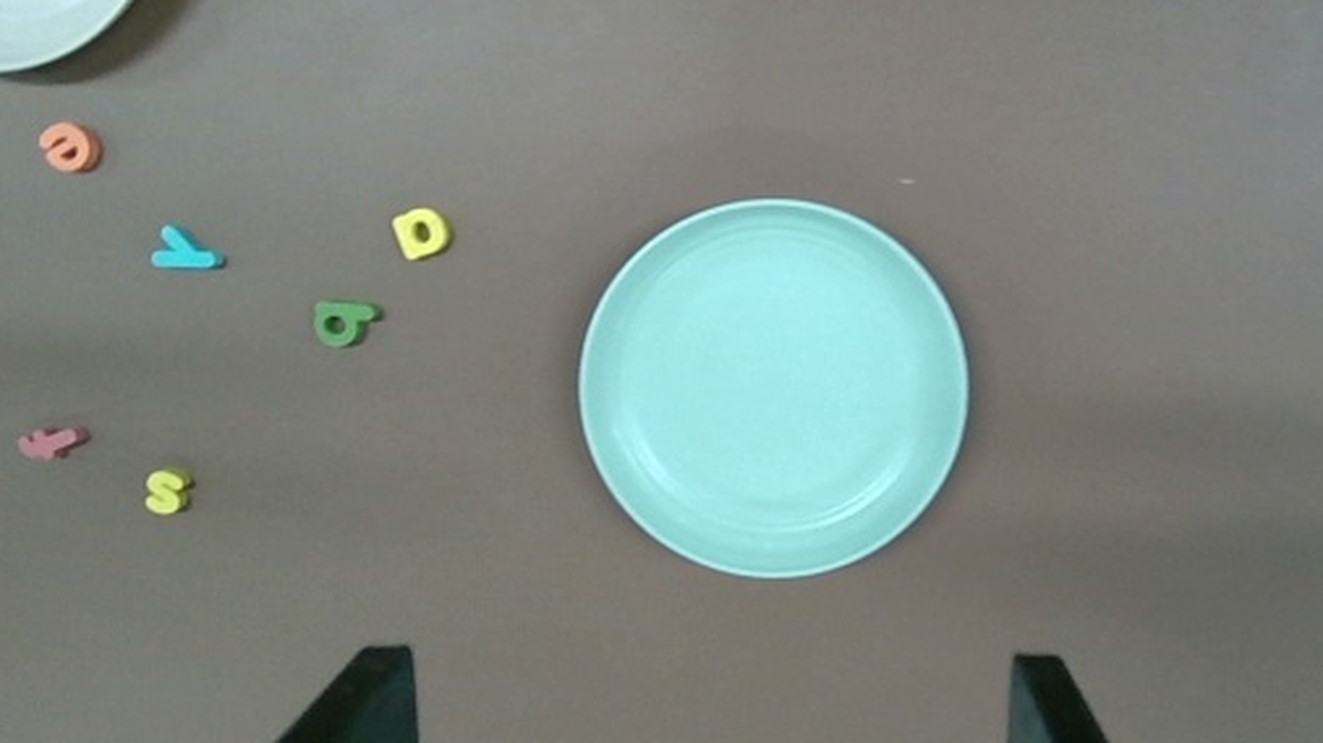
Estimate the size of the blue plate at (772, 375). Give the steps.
Real size ≈ 19.8 cm
Edge pixels: (581, 388), (966, 388)
Size in pixels = 966 - 581 = 385 px
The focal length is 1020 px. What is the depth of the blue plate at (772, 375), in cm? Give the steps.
Depth = focal length × real size / size in pixels = 1020 × 19.8 / 385 = 52.5 cm
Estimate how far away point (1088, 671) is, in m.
0.56
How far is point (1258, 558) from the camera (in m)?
0.55
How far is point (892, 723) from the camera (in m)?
0.57
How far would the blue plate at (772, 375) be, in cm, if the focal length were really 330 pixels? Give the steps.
Depth = focal length × real size / size in pixels = 330 × 19.8 / 385 = 17.0 cm
